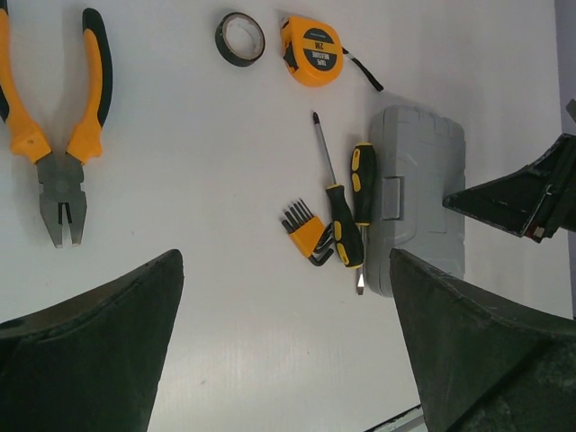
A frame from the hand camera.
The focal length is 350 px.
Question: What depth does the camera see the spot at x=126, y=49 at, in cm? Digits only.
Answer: 25.6

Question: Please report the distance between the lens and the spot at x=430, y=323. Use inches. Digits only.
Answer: 4.2

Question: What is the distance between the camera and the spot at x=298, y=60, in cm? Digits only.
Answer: 31.6

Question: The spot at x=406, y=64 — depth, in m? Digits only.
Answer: 0.423

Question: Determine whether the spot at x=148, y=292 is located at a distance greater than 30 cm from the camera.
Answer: No

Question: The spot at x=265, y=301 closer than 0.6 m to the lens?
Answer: Yes

